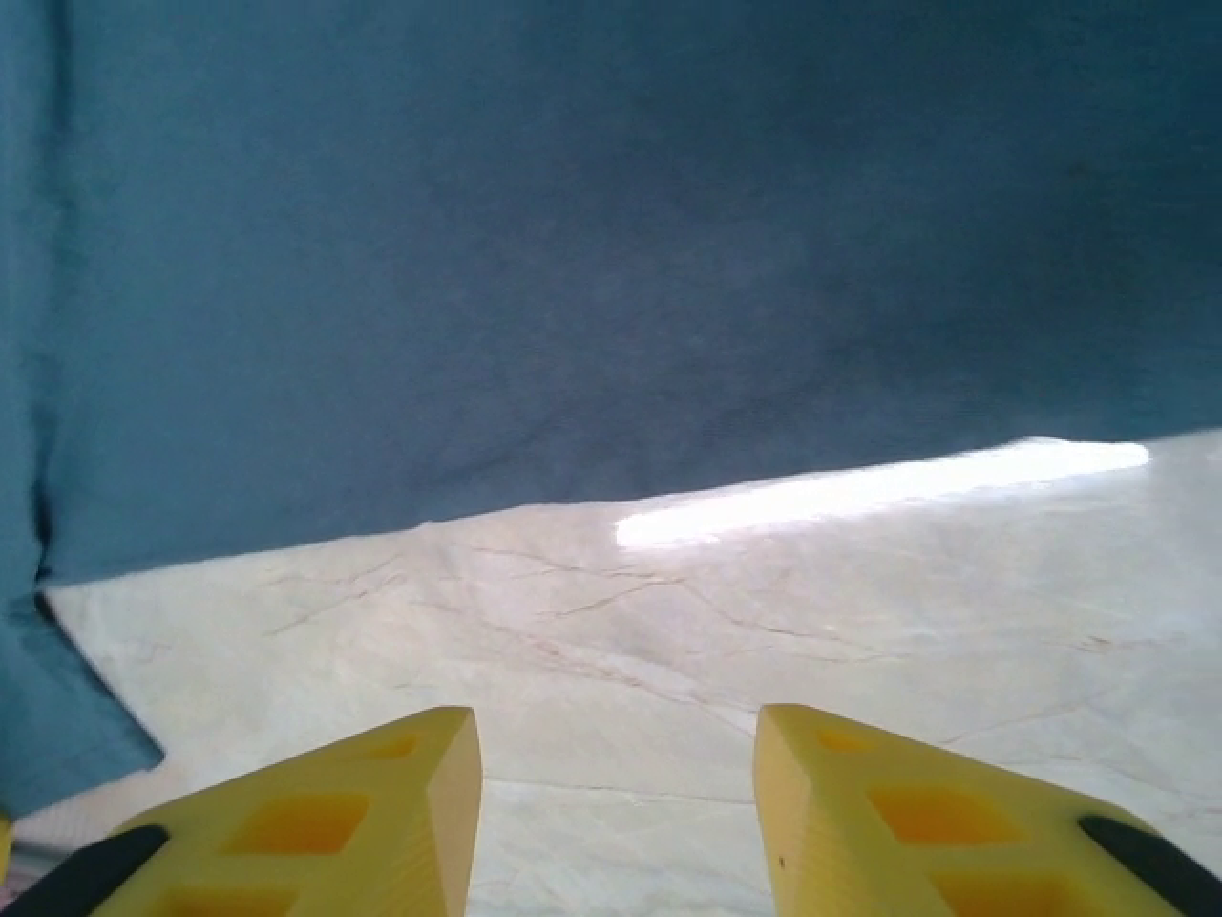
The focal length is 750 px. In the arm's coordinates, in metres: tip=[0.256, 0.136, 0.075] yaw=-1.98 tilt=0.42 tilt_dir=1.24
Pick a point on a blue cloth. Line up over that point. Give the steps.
Blue cloth: pixel (401, 262)
Spot straight below the gripper: (749, 493)
Gap right in the image ~ -0.074 m
Gap up in the image ~ 0.039 m
Image right, in the arm's axes = (cos(yaw), sin(yaw)) = (cos(-1.98), sin(-1.98)) = (-0.398, -0.917)
Image up, in the arm's axes = (-sin(yaw), cos(yaw)) = (0.917, -0.398)
Move = gap right * image right + gap up * image up = -0.074 * (-0.398, -0.917) + 0.039 * (0.917, -0.398) = (0.065, 0.052) m
Goal = tip + move = (0.256, 0.136) + (0.065, 0.052) = (0.321, 0.188) m
Length of the move = sqrt(0.065**2 + 0.052**2) = 0.083 m
Lined up already (within 0.02 m)? 0.083 >= 0.02, so no
